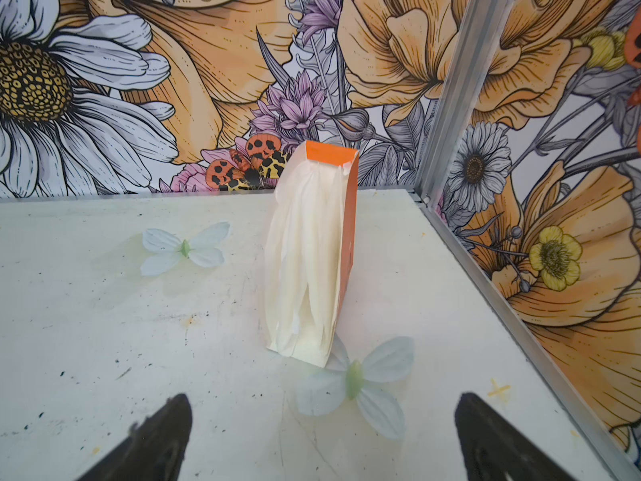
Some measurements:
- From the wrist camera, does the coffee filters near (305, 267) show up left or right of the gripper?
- Left
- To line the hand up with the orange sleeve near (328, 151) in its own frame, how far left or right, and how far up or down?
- 0.007m right, then 0.056m up
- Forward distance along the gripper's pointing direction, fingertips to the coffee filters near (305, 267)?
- 0.122m
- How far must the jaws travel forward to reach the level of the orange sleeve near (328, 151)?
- 0.189m
